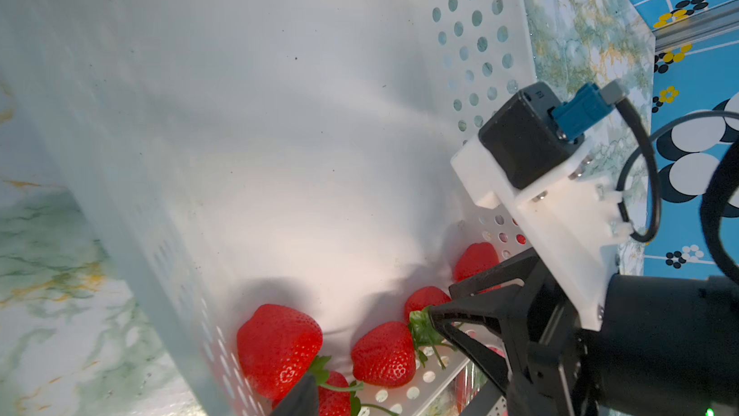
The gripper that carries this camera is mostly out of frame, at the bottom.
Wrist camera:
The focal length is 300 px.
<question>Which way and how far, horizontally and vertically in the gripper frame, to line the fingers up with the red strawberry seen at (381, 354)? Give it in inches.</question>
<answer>0.6 inches to the left and 2.8 inches down</answer>
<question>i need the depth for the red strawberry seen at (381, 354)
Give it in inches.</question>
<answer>roughly 7.6 inches</answer>
